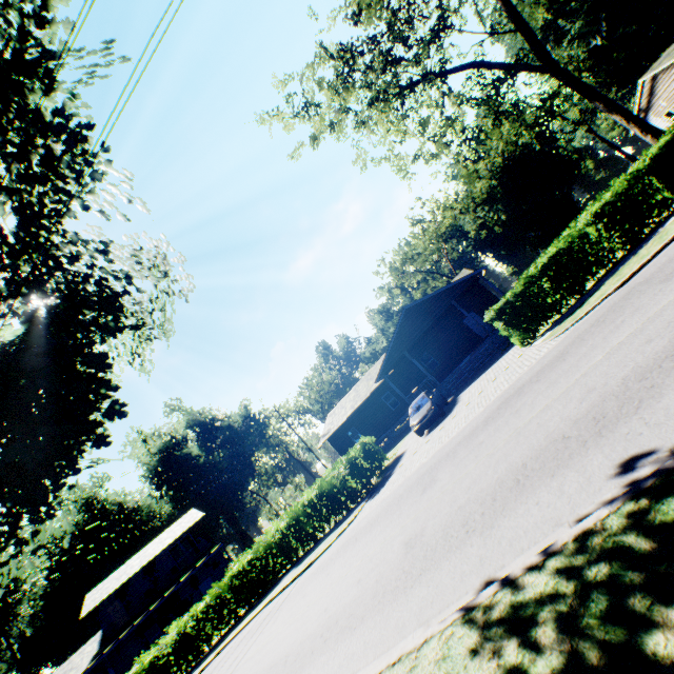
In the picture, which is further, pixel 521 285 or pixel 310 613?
pixel 521 285

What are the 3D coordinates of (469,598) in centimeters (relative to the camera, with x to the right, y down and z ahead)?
(170, 336, 433)

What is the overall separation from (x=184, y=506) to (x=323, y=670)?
254ft

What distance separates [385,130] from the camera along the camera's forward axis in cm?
2252

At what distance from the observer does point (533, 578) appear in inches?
139

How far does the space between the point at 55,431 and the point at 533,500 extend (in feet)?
38.0

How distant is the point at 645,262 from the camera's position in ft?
33.7

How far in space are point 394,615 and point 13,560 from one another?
14449 millimetres

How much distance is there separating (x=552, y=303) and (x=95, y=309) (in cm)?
1964

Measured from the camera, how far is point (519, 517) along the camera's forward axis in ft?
16.0

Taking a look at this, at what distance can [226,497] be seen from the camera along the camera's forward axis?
7069 centimetres

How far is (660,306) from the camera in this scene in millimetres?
6781

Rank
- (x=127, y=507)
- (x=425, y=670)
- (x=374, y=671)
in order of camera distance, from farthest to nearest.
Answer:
(x=127, y=507) > (x=374, y=671) > (x=425, y=670)

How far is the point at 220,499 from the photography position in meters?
69.1

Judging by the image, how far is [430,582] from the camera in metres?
5.41

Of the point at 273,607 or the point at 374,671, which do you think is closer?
the point at 374,671

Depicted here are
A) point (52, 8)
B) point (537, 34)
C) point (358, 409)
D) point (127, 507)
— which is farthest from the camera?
point (127, 507)

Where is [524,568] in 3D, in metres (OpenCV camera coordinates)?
(2.10, 2.58, 3.76)

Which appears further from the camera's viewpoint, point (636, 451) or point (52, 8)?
point (52, 8)

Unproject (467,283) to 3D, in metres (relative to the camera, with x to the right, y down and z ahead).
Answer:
(9.09, -3.72, 23.55)

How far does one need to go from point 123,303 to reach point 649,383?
1708cm

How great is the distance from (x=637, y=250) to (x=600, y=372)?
9080 mm

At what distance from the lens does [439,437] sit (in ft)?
46.2
